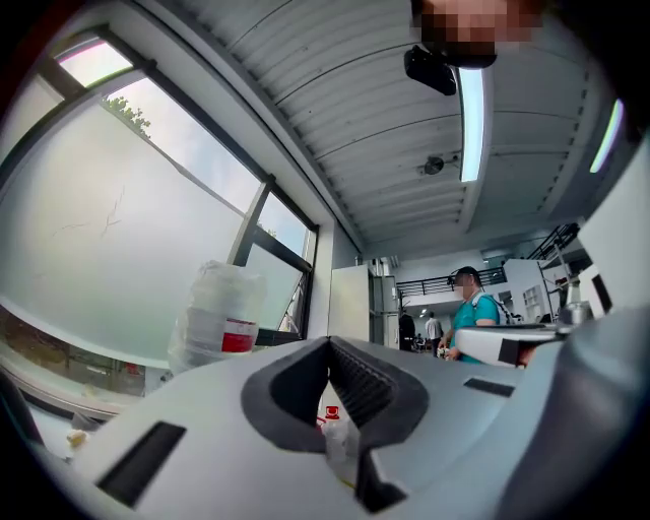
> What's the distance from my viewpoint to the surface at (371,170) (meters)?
1.351 meters
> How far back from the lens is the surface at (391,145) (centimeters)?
109.7 centimeters
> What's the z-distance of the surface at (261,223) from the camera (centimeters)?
129.9 centimeters
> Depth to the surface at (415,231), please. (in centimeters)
204.8 centimeters
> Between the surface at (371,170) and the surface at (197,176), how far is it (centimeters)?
149.6 centimeters
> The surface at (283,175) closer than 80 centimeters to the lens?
no
